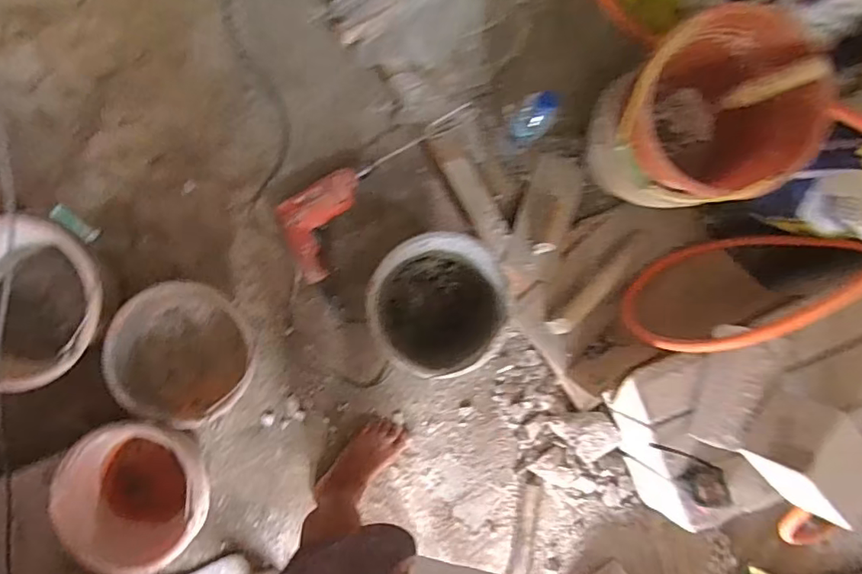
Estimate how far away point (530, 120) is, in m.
0.99
